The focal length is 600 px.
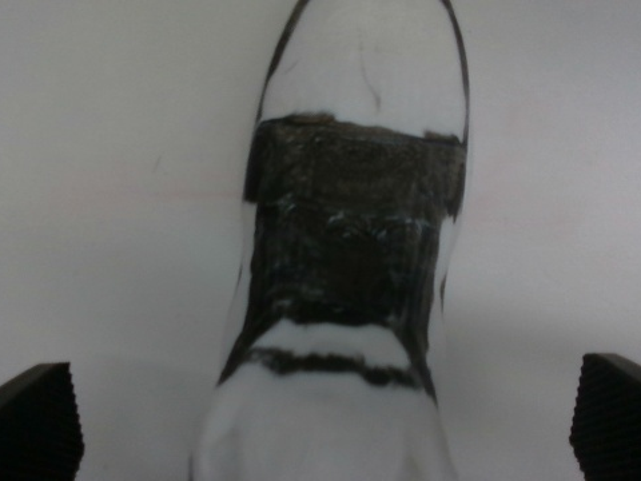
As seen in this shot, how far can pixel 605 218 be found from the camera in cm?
16.3

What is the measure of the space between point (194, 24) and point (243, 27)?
1.4 cm

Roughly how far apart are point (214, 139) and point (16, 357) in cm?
8.3

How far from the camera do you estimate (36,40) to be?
0.553 ft

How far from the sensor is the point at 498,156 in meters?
0.165

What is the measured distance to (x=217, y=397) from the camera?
0.104m

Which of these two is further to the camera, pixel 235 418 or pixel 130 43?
pixel 130 43

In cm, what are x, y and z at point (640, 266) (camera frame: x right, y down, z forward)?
(8.4, 0.7, 16.3)

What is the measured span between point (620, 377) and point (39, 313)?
145mm

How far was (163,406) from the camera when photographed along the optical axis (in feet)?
0.550

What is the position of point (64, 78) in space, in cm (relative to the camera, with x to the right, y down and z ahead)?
(-7.2, -4.6, 16.8)

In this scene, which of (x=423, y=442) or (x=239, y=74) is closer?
(x=423, y=442)

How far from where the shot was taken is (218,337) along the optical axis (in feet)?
0.547

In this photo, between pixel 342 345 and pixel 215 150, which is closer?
pixel 342 345

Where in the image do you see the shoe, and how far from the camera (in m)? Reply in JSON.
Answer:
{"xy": [346, 229], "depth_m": 0.113}

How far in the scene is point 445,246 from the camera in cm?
16.5

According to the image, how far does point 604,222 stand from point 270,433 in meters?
0.112

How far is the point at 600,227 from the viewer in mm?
163
